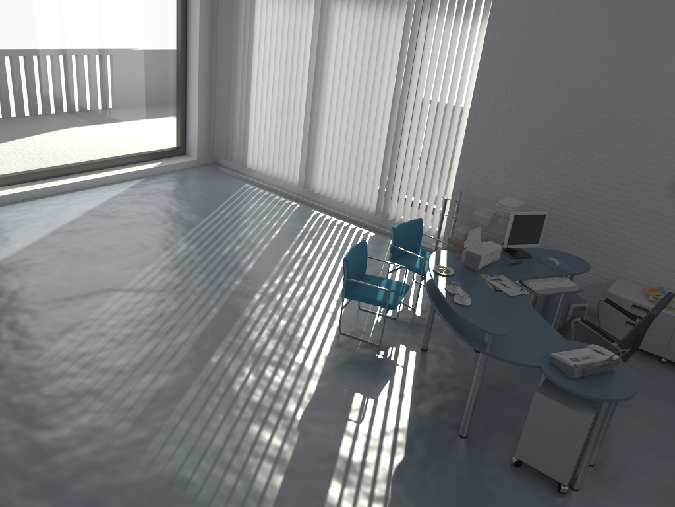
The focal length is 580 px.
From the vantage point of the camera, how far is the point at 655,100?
518 cm

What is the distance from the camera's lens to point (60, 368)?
4.26 metres

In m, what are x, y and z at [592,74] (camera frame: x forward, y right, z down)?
(5.43, 2.37, -1.66)

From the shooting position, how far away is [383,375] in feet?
15.2

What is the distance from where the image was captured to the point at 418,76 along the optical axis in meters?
7.09

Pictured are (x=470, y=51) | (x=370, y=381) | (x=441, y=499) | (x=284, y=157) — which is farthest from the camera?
(x=284, y=157)

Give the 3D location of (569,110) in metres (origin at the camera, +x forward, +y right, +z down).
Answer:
(5.64, 2.23, -1.38)

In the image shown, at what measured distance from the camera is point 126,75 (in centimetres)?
788

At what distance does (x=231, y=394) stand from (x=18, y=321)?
6.39 feet

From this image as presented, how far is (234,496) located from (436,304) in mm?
1864

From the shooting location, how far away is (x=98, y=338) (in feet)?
15.2

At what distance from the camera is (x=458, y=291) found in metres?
4.10

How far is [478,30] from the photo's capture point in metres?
6.56

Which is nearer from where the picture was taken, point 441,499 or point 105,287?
point 441,499

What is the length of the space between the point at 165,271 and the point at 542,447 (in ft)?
12.4

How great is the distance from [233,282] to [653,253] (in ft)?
13.2

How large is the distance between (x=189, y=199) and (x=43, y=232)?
1.91 meters

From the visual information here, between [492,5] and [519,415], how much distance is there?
3.95m

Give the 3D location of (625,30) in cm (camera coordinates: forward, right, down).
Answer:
(518, 255, -198)

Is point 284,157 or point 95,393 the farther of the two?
point 284,157

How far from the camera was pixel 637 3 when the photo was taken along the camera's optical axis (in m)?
5.06

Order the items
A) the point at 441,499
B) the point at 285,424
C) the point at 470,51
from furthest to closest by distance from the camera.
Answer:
the point at 470,51, the point at 285,424, the point at 441,499

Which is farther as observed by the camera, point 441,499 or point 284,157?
point 284,157
